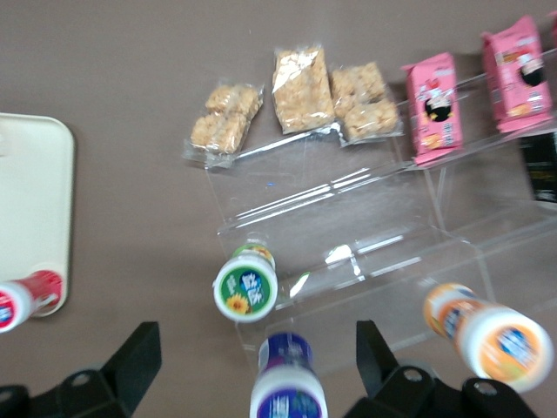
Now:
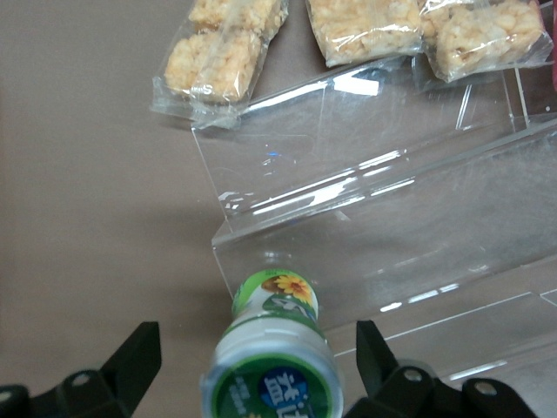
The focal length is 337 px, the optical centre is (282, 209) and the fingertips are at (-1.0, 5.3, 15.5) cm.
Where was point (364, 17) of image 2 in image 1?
[304, 107]
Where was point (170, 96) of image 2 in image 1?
[193, 149]
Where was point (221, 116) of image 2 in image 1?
[223, 161]
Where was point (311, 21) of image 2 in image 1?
[275, 108]
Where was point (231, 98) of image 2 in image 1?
[229, 151]
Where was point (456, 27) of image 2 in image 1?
[353, 114]
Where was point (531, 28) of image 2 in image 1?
[390, 117]
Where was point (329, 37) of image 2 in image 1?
[284, 118]
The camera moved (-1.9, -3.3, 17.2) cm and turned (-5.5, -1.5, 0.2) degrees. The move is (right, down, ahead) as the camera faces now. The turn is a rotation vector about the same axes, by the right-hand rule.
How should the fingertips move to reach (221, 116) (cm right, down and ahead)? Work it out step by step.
Match in image 1: (223, 161)
Lens distortion: small, but the point shifts too little to triangulate reliably
Depth ~ 24.3 cm
Right of the camera = (x - centre x) * depth / focal length = (221 - 282) * 24.3 / 337 = -4.4 cm
Down from the camera = (y - centre y) * depth / focal length = (116 - 209) * 24.3 / 337 = -6.7 cm
From the fingertips = (right, down, depth) - fingertips = (-4.4, -6.7, 24.3) - (-1.0, 5.3, 15.5) = (-3.4, -12.0, 8.8) cm
Between the fingers? no
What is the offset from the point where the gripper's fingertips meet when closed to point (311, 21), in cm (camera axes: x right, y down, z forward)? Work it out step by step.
Match in image 1: (275, 108)
Lens distortion: small
Corrected for the turn = (275, 108) rotated by (5.5, 1.5, -0.2) degrees = (283, 72)
Disparity in y = 72 - 21 = 51 px
Pixels from centre = 72 - 209 = -137 px
Depth = (focal length * move down - pixels from centre * move ahead) / disparity = (337 * (-3.3) - (-137) * 17.2) / 51 = (-1112.1 - (-2356.4)) / 51 = 1244.3 / 51 = 24.4 cm
Right of the camera = (x - centre x) * depth / focal length = (311 - 282) * 24.4 / 337 = 2.1 cm
Down from the camera = (y - centre y) * depth / focal length = (21 - 209) * 24.4 / 337 = -13.6 cm
From the fingertips = (right, down, depth) - fingertips = (2.1, -13.6, 24.4) - (-1.0, 5.3, 15.5) = (3.1, -18.9, 8.9) cm
Between the fingers? no
